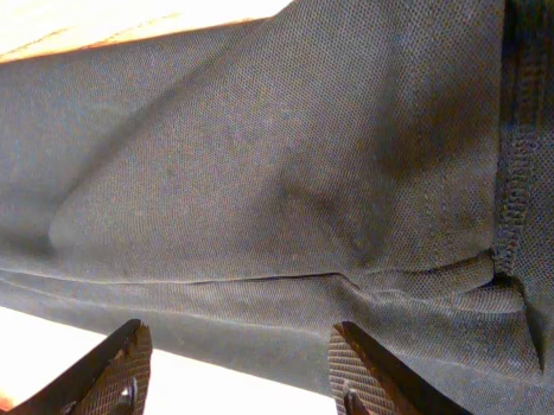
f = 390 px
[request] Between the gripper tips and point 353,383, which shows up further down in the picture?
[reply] point 353,383
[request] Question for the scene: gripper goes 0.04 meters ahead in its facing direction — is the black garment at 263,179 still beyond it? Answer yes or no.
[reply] yes
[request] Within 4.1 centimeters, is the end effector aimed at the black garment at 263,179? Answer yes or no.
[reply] yes
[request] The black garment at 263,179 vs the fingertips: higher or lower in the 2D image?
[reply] higher
